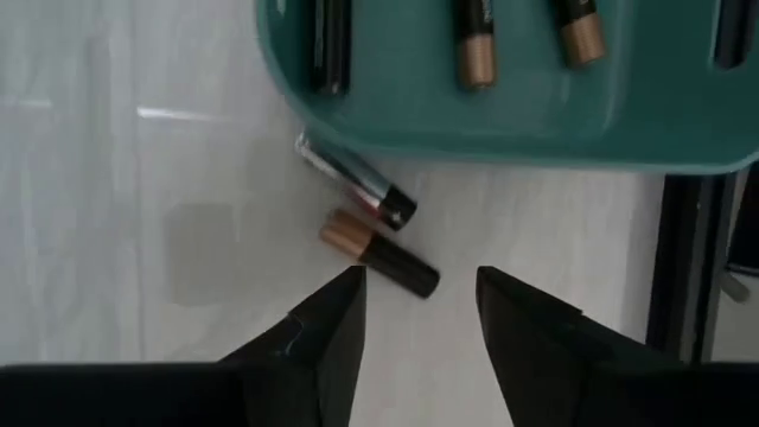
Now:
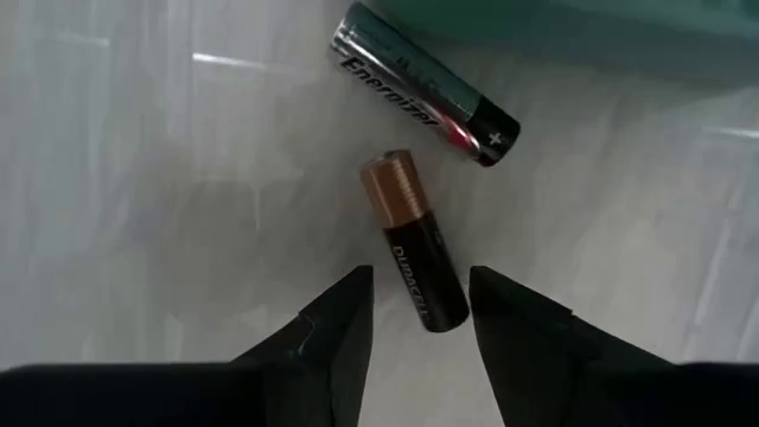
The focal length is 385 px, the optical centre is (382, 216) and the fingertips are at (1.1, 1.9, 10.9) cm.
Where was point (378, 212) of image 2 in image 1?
[340, 249]
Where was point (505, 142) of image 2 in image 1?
[407, 214]
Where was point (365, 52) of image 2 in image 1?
[315, 161]
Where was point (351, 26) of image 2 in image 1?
[305, 142]
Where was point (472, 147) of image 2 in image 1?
[386, 218]
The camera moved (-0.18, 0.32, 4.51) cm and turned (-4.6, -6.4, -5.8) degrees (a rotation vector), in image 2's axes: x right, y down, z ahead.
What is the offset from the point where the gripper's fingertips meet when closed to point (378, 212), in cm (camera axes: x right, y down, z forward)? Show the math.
Same point in image 1: (340, 249)
Lens distortion: small, but there's too little parallax to triangulate reliably
Depth ≈ 9.9 cm
Right of the camera = (x - centre x) * depth / focal length = (378 - 382) * 9.9 / 385 = -0.1 cm
Down from the camera = (y - centre y) * depth / focal length = (212 - 216) * 9.9 / 385 = -0.1 cm
From the fingertips = (right, down, depth) - fingertips = (-0.1, -0.1, 9.9) - (1.1, 1.9, 10.9) = (-1.2, -2.0, -1.0) cm
Is that point where the fingertips would close? no
